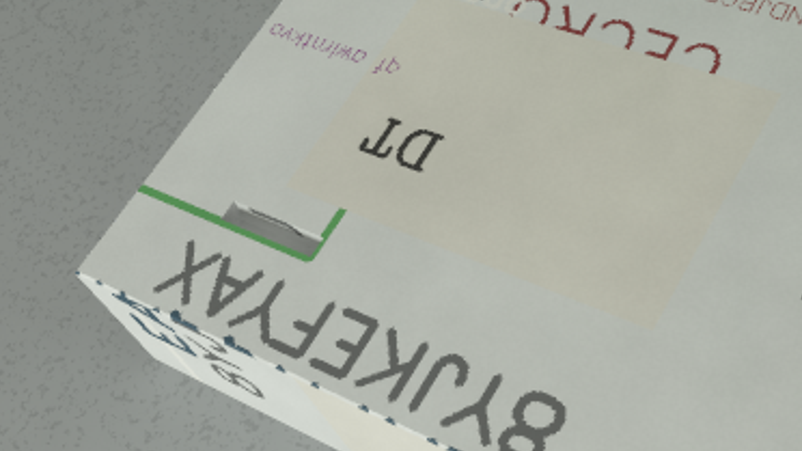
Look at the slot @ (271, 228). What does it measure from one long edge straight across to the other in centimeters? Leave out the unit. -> 0.5
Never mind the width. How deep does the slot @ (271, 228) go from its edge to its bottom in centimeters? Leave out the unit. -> 0.4
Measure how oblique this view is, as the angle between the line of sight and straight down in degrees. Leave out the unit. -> 37
